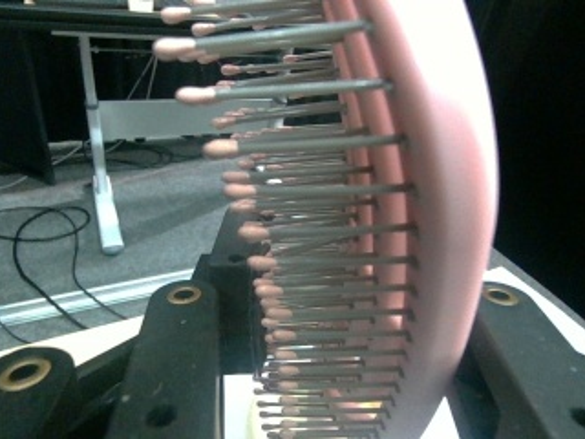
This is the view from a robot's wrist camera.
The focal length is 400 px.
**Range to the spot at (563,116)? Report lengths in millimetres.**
about 1098 millimetres

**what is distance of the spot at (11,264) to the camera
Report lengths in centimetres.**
about 123.2 centimetres

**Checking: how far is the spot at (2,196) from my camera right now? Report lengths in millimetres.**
about 1490 millimetres

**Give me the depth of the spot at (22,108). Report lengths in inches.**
about 50.9 inches

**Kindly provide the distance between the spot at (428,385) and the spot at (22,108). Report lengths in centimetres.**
about 158.3 centimetres

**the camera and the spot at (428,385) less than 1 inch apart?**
no

